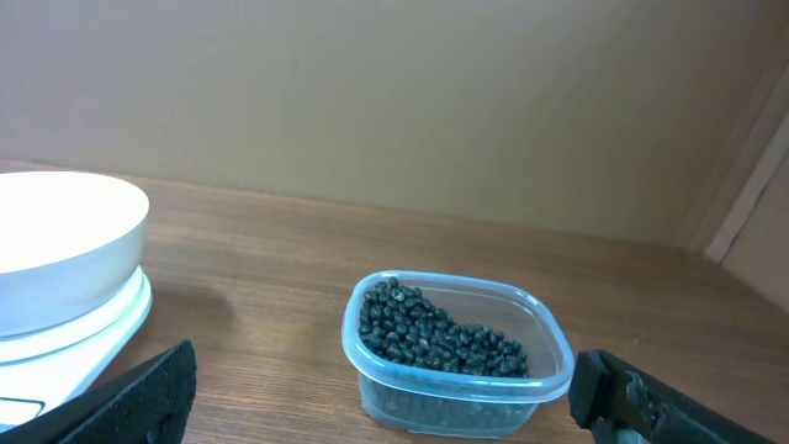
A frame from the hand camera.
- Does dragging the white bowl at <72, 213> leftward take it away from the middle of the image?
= yes
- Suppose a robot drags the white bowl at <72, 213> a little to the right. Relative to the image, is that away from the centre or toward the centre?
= toward the centre
